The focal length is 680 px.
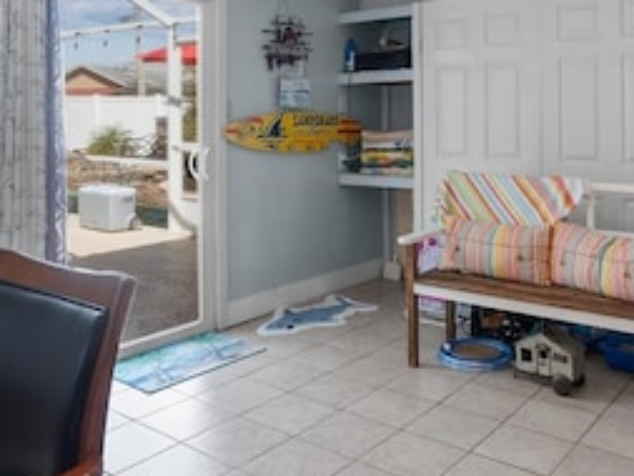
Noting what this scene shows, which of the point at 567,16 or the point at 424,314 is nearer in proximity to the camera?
the point at 567,16

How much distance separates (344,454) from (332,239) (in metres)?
2.26

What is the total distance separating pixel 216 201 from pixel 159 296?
2.49 feet

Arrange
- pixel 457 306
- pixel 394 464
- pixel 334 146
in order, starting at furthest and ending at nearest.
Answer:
pixel 334 146 > pixel 457 306 > pixel 394 464

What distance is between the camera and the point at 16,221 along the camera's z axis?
120 inches

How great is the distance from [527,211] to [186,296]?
84.6 inches

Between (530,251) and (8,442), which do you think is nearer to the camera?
(8,442)

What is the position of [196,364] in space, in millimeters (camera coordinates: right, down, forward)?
(-592, 602, 3603)

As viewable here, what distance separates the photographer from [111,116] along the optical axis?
3.78 metres

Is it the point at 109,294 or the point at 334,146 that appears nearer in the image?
the point at 109,294

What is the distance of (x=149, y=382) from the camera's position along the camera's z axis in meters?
3.41

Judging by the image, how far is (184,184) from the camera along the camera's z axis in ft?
13.4

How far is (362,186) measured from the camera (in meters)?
4.94

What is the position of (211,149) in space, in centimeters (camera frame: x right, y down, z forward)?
(-61, -54, 398)

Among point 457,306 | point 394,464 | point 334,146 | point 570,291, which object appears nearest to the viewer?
point 394,464

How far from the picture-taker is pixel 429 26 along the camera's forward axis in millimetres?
3935

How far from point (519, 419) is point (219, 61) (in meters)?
2.48

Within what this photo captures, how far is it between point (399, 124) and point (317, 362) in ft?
6.93

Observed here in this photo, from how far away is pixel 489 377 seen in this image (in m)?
3.35

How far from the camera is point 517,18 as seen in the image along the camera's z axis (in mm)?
3597

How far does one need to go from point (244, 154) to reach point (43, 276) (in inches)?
109

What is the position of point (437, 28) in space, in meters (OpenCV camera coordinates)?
(0.73, -1.27, 3.91)

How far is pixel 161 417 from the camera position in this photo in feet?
10.0
